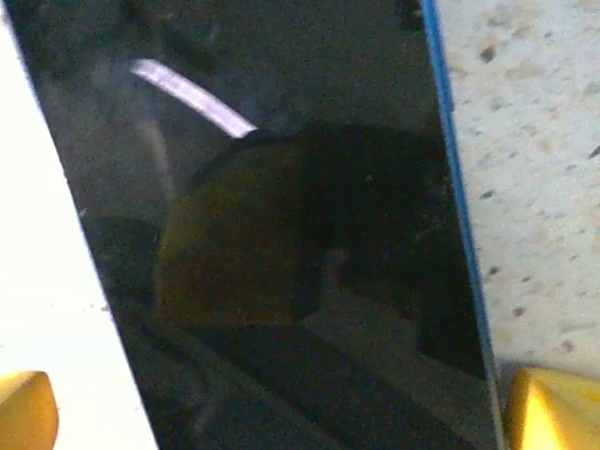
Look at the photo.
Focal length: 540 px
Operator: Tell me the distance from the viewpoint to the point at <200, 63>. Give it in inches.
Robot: 3 in
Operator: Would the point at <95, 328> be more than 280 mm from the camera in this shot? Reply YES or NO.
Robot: NO
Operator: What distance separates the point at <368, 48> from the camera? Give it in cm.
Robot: 8 cm
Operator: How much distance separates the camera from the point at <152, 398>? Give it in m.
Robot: 0.11 m
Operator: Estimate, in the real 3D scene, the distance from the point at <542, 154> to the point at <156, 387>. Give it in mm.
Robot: 85 mm
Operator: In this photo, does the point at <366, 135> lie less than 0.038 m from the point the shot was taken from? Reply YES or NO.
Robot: NO
